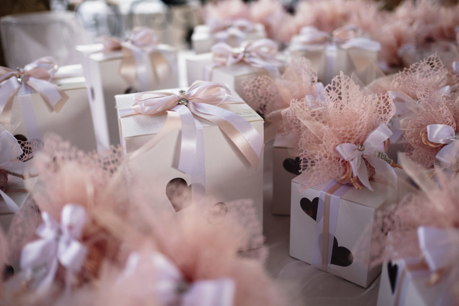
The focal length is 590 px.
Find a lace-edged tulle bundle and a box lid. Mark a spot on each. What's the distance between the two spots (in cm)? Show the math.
Lace-edged tulle bundle: at (335, 128), depth: about 33.1 cm
Box lid: at (158, 119), depth: about 33.5 cm
Gap across the image: about 10.0 cm
Depth gap = 33.5 - 33.1 = 0.4 cm
Distance = sqrt(gap across the image^2 + depth gap^2) = sqrt(10.0^2 + 0.4^2) = 10.0 cm
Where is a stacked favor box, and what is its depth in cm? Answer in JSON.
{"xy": [214, 157], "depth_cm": 33.4}
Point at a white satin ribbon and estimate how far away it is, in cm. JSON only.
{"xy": [192, 128], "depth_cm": 32.3}
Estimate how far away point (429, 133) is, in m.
0.33
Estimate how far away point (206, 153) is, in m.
0.33
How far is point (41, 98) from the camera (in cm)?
38.3
